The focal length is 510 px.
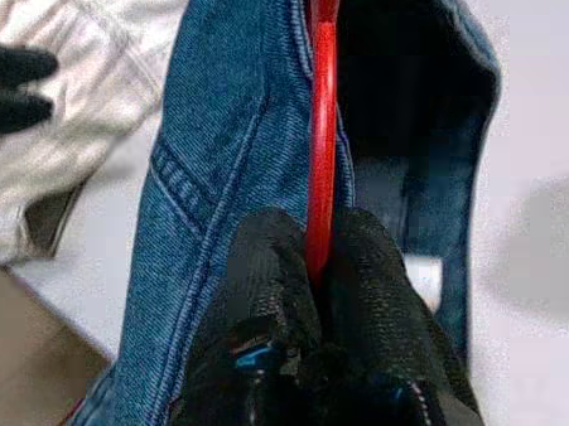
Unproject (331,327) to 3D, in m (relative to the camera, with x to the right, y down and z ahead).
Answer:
(0.006, 0.015, 0.068)

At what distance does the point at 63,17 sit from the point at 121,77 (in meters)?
0.06

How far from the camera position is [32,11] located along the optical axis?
0.36 metres

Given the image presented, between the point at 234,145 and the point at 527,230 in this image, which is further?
the point at 527,230

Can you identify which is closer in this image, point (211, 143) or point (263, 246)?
point (263, 246)

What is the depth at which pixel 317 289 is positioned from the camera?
79mm

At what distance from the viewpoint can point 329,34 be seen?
0.270 feet

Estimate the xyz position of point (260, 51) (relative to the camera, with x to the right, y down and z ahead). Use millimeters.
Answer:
(-5, -37, 114)

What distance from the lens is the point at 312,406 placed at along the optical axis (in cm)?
6.1

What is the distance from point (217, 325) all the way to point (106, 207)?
311 millimetres

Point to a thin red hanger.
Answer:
(322, 145)

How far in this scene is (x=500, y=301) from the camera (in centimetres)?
29.0

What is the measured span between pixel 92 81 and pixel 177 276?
0.953 ft

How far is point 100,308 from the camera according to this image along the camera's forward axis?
0.999ft

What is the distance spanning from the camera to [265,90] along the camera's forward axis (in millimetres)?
114

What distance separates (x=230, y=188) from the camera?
0.12 meters

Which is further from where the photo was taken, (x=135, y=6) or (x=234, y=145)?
(x=135, y=6)

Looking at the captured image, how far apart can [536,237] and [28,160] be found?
0.34 meters
